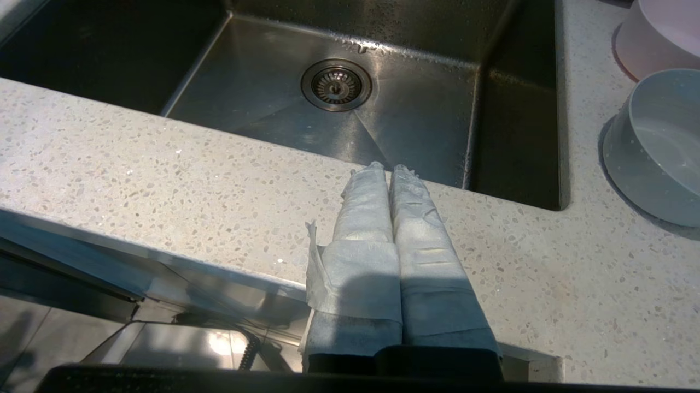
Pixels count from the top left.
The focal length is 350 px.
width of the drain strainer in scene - 0.12 meters.
